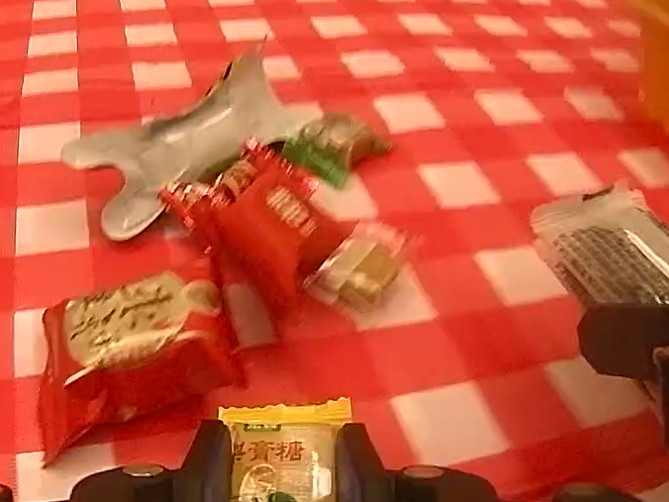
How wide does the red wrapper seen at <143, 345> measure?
1.4 in.

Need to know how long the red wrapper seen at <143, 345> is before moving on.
2.2 in.

